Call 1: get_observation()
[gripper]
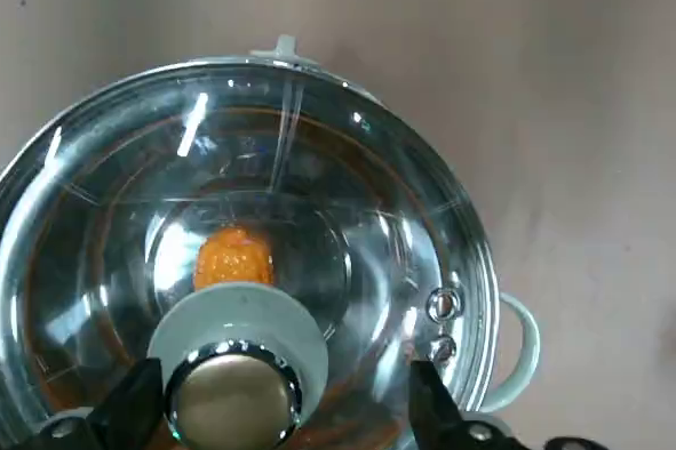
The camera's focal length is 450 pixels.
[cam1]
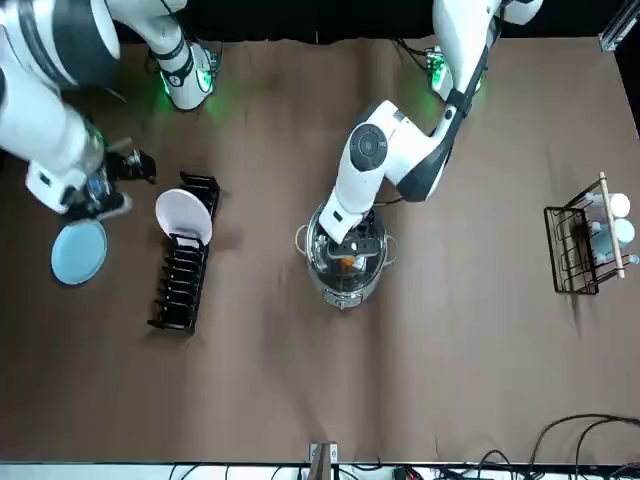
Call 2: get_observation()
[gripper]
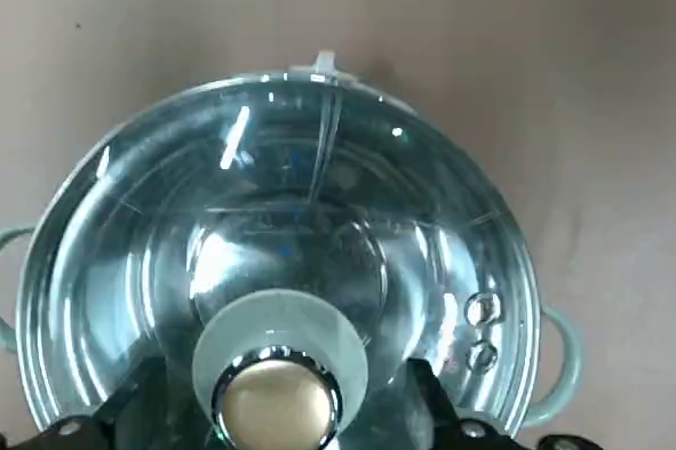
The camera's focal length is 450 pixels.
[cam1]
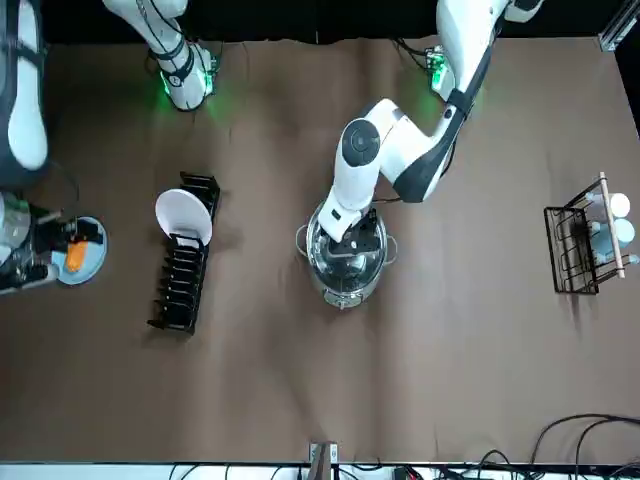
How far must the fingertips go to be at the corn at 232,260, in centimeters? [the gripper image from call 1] Approx. 8.4 centimeters
